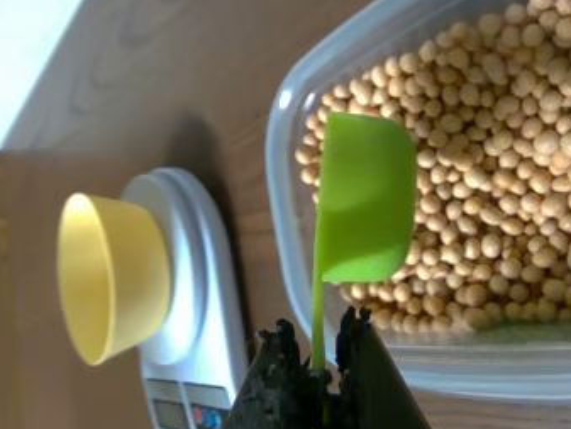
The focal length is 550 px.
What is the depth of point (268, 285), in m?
0.356
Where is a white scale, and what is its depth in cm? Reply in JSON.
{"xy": [195, 353], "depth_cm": 38.5}
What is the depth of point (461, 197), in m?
0.180
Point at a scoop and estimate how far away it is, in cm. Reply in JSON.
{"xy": [368, 153], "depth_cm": 12.2}
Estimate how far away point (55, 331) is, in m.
0.778
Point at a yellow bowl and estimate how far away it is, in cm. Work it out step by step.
Location: (112, 250)
Edges: (114, 200), (114, 355)
Apparent size = 355 − 200 = 155 px
Real size ≈ 10.1 cm
Distance = focal length × real size / apparent size = 550 × 10.1 / 155 = 35.8 cm
